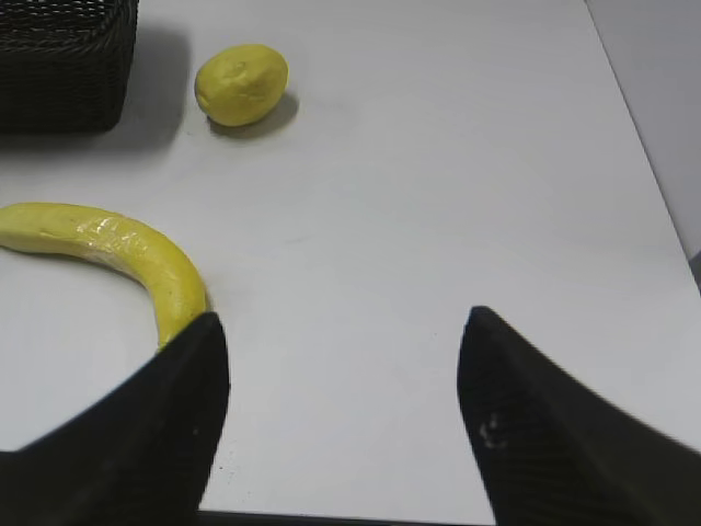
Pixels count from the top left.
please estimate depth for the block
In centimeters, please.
No block in this image.
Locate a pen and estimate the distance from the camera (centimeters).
Not found.
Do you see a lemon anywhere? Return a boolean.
True
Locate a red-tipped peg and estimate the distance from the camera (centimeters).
No red-tipped peg visible.
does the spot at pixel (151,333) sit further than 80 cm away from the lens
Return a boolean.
False
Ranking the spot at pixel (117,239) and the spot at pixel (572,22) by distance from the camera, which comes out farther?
spot at pixel (572,22)
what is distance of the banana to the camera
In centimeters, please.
37.5
